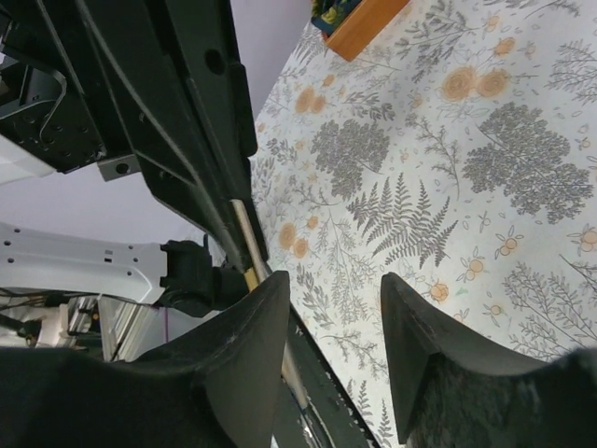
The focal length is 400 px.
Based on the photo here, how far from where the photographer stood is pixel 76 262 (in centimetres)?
45.6

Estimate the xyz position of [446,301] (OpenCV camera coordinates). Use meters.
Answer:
(0.140, 0.073, 0.368)

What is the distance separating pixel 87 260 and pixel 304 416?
0.30 m

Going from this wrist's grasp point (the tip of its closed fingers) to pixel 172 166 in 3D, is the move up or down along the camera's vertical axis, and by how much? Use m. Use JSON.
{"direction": "up", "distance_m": 0.044}

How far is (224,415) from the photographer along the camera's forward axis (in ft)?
0.22

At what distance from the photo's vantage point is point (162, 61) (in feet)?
0.51

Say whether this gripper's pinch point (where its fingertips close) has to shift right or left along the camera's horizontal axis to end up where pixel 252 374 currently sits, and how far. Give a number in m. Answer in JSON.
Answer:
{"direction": "left", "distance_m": 0.023}

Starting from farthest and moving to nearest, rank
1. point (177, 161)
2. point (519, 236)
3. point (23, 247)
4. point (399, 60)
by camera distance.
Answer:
point (399, 60) > point (23, 247) > point (519, 236) > point (177, 161)

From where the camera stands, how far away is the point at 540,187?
1.064 feet

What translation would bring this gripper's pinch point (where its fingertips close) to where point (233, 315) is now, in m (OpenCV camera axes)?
(-0.029, 0.002, -0.049)

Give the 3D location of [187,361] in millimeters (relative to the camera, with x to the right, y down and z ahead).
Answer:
(-18, 23, 68)

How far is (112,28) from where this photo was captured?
14.9 cm

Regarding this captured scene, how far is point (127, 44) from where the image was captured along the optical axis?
152mm

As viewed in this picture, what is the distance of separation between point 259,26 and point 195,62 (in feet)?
2.03

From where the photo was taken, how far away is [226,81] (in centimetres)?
16.3

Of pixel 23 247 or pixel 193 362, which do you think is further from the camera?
pixel 23 247

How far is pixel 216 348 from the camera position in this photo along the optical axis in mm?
78

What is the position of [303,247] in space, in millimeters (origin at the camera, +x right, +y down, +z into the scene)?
(8, 33, 556)

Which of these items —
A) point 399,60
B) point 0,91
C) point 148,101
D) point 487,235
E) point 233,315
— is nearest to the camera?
point 233,315

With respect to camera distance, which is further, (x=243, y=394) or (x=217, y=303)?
(x=217, y=303)

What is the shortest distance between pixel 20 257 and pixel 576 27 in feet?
1.86

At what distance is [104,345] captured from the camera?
1101 millimetres

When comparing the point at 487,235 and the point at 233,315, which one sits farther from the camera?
the point at 487,235

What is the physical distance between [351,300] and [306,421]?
0.15m

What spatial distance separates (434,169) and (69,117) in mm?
324

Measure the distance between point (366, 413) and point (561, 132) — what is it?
1.067 ft

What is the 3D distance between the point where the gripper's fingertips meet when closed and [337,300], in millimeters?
341
